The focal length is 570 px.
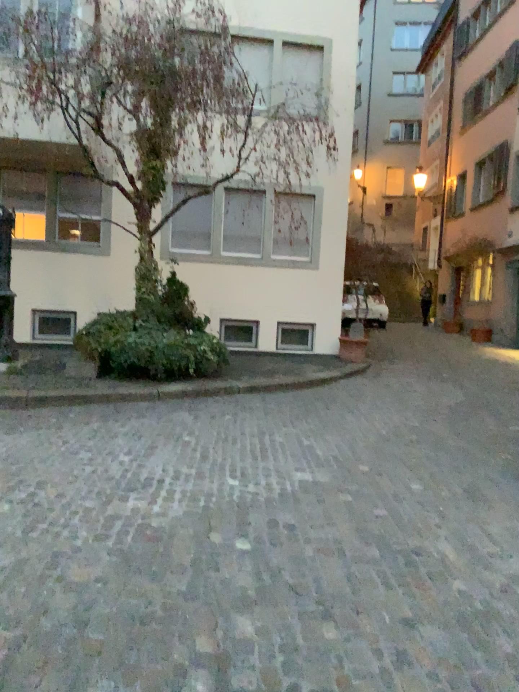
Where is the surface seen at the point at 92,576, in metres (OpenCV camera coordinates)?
(-0.73, 1.04, 2.52)

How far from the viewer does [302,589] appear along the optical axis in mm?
2525

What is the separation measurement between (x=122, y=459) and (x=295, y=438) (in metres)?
1.50

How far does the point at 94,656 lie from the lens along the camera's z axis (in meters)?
1.99

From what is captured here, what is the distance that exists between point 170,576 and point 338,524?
1.11m

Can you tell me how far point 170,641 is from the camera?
6.87 feet

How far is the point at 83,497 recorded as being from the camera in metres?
3.44

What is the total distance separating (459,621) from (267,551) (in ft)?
3.08

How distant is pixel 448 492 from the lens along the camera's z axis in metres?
3.94

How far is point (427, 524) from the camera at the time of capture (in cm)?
336

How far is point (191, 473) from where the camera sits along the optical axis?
3963 mm

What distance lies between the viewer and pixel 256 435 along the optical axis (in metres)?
4.96

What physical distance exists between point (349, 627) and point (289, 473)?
1824 millimetres

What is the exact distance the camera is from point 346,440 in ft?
15.9

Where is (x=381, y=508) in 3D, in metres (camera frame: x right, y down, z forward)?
(0.77, 1.06, 3.58)

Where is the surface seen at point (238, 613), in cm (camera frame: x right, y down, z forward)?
(-8, 111, 231)
